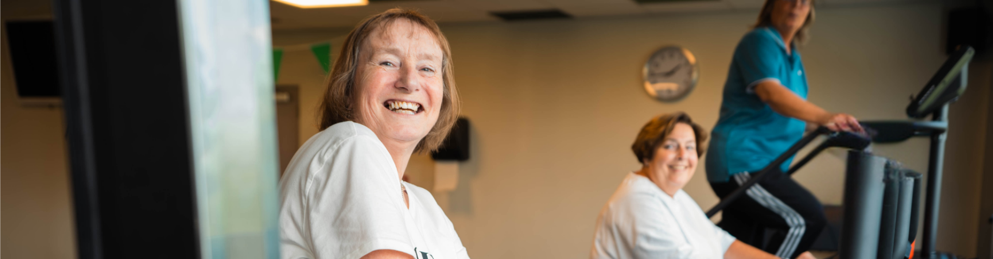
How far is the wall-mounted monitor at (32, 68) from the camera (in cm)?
151.9
